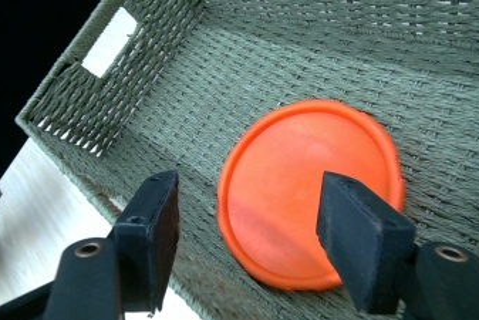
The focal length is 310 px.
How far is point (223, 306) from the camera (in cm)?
15.9
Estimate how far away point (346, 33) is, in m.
0.29
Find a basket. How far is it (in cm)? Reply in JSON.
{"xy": [222, 60], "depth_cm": 36.7}
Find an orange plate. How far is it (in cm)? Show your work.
Pixel: (316, 137)
Endpoints: (244, 267), (368, 117)
Size in the image = √((368 − 244)² + (267 − 117)²) = 195 px
Actual size ≈ 14.8 cm
Distance = focal length × actual size / size in the image = 310 × 14.8 / 195 = 23.5 cm
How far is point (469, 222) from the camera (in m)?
0.20
